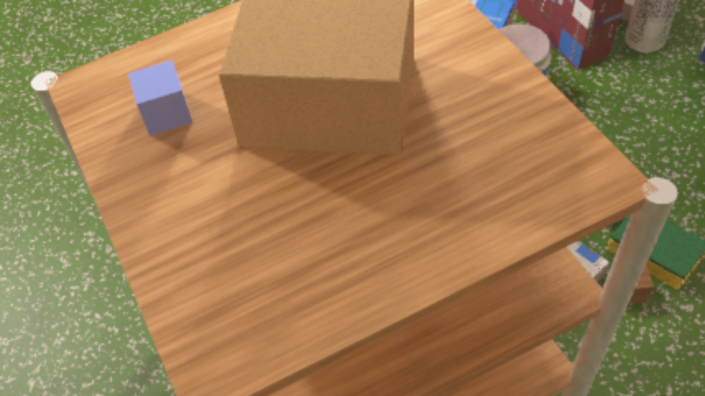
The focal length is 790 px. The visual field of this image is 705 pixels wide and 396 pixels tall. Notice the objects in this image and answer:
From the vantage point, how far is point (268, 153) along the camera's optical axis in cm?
51.9

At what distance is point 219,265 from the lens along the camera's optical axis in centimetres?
46.8

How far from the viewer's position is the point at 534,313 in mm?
584

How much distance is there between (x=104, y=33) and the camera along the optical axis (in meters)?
1.234

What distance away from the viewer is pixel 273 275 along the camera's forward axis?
1.514 ft

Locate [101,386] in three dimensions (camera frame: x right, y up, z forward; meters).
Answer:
(-0.286, -0.215, 0.866)

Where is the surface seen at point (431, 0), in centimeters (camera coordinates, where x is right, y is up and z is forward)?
(5.7, 14.5, 59.8)

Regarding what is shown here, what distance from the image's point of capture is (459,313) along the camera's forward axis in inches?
23.12

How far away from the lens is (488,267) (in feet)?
1.495

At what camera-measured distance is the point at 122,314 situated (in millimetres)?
922

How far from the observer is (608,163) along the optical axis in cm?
49.5
